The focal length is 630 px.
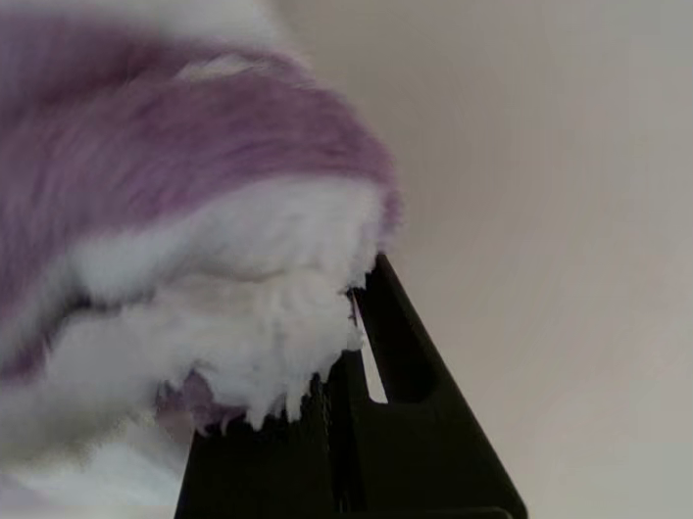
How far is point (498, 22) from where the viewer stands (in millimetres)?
130

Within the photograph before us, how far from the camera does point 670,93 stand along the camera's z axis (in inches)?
5.66

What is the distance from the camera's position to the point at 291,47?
121 millimetres

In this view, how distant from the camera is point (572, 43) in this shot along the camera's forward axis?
0.442 feet

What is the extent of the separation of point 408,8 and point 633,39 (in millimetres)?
48

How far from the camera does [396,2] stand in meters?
0.124

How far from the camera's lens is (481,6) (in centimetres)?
12.8

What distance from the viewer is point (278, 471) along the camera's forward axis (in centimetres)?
7.6

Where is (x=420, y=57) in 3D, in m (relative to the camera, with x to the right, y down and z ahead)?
(0.014, -0.041, 0.129)

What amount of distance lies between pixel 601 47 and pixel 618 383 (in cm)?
9.0

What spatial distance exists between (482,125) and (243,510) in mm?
100

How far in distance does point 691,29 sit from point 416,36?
0.191 feet

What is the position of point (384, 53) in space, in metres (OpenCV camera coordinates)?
(0.007, -0.041, 0.127)

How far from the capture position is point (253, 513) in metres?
0.070

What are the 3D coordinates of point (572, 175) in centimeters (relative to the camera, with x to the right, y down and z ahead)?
(5.2, -2.0, 15.4)

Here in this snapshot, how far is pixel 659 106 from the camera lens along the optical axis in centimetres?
14.5
